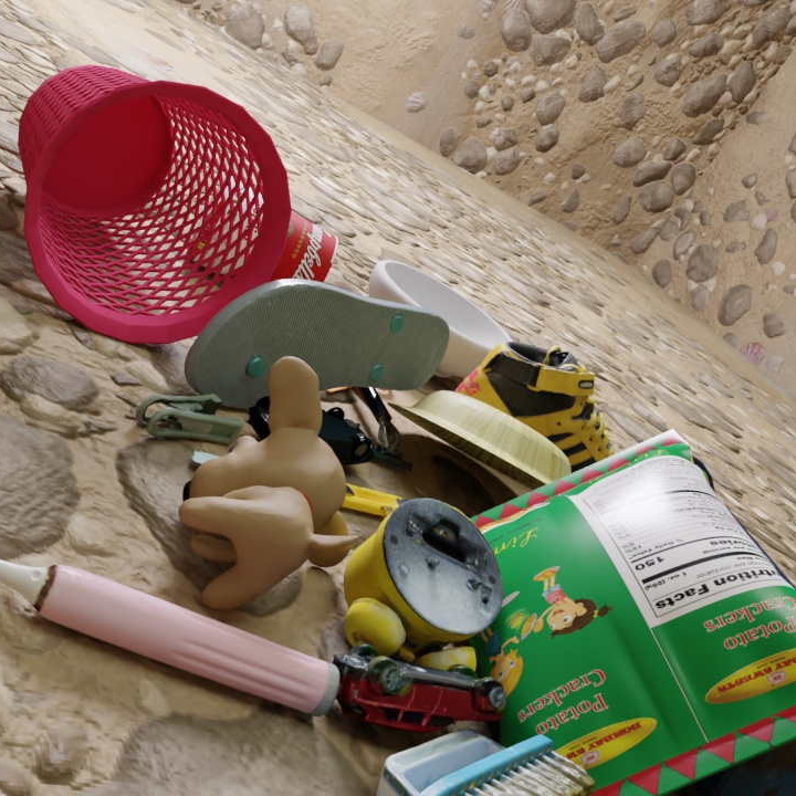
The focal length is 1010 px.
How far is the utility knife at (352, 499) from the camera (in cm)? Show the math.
Edge pixels: (191, 457), (394, 509)
Actual span across the line of sight ≈ 14.0 cm
Span in the image = √((394 - 191)² + (509 - 457)²) = 210 px
Distance from the camera = focal length · actual span / span in the image = 1010 · 14.0 / 210 = 67.3 cm
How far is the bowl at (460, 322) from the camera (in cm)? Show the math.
Edge pixels: (380, 259), (472, 369)
Actual span across the line of sight ≈ 15.3 cm
Span in the image = √((472 - 380)² + (369 - 259)²) = 143 px
Distance from the camera = focal length · actual span / span in the image = 1010 · 15.3 / 143 = 108.1 cm
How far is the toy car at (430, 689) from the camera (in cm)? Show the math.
Edge pixels: (333, 662), (505, 705)
Actual span across the line of sight ≈ 8.8 cm
Span in the image = √((505 - 333)² + (705 - 662)²) = 177 px
Distance from the camera = focal length · actual span / span in the image = 1010 · 8.8 / 177 = 50.2 cm
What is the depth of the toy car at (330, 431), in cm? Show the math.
Edge pixels: (248, 409), (374, 448)
Actual span across the line of sight ≈ 9.3 cm
Span in the image = √((374 - 248)² + (448 - 409)²) = 132 px
Distance from the camera = focal length · actual span / span in the image = 1010 · 9.3 / 132 = 71.2 cm
